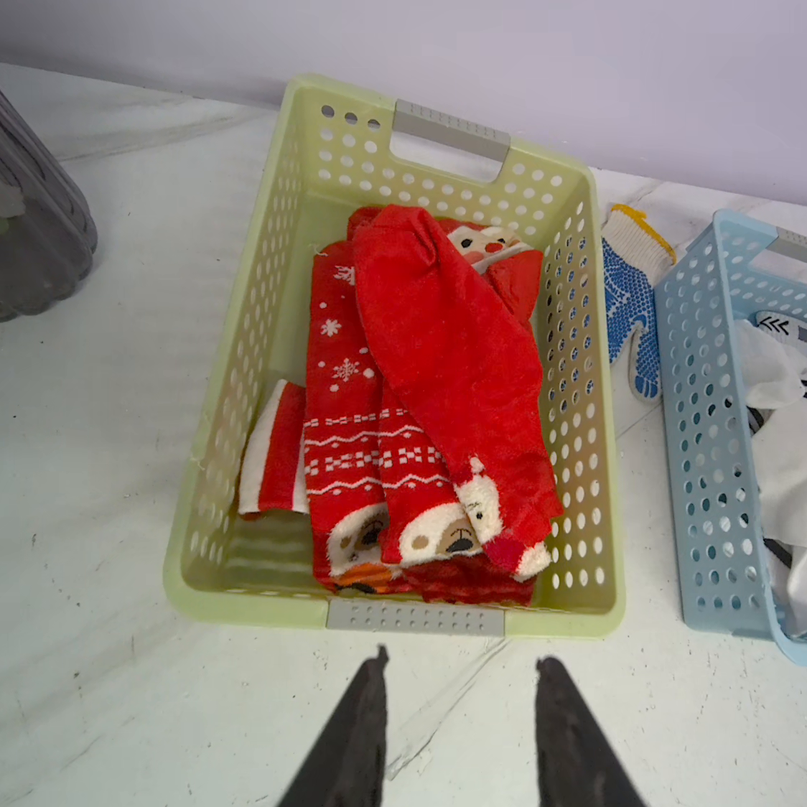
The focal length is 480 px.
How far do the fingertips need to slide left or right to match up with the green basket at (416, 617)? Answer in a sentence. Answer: In the left-right direction, the green basket at (416, 617) is displaced from the claw by 2.3 cm left.
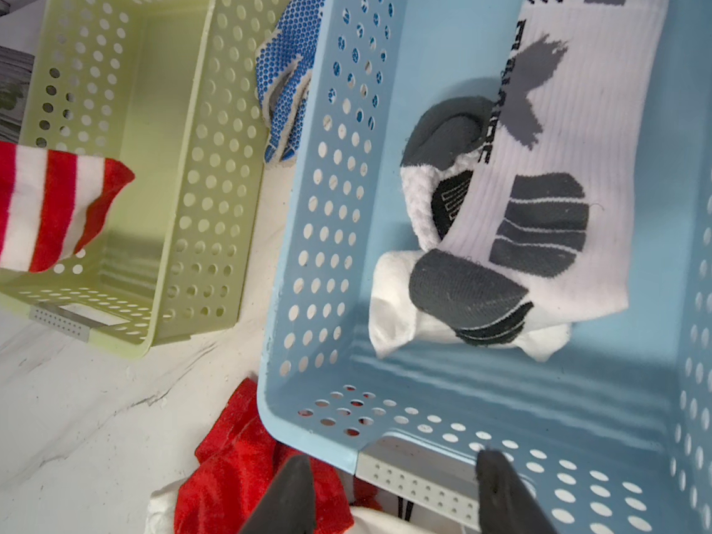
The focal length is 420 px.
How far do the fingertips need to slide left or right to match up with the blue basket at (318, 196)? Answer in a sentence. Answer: In the left-right direction, the blue basket at (318, 196) is displaced from the claw by 4.4 cm left.
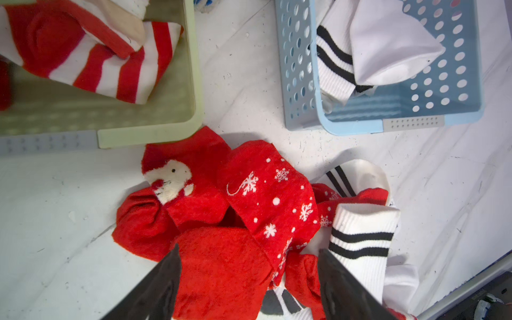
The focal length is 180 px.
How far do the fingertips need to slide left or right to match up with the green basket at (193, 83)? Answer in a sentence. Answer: In the left-right direction, the green basket at (193, 83) is displaced from the claw by 4.0 cm left.
